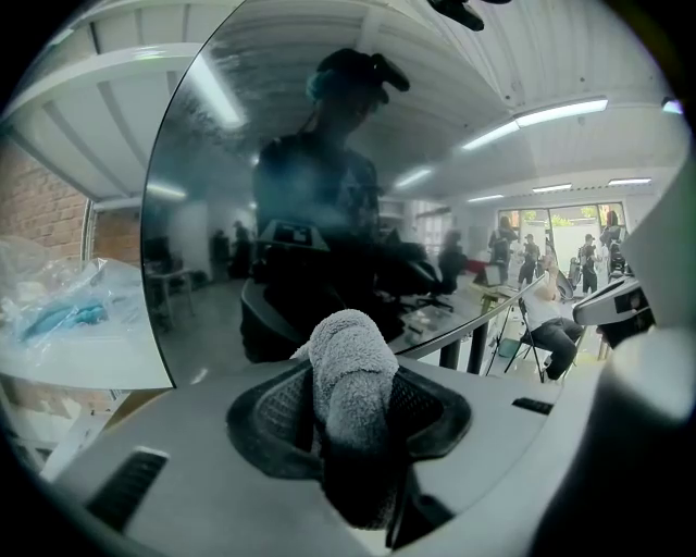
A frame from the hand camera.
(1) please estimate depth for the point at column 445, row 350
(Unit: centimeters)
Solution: Roughly 36.8 centimeters.
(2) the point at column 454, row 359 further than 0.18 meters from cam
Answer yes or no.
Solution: Yes.
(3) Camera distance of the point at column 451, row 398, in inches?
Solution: About 2.1 inches.
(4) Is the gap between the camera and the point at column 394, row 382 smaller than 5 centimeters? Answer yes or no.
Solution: No.
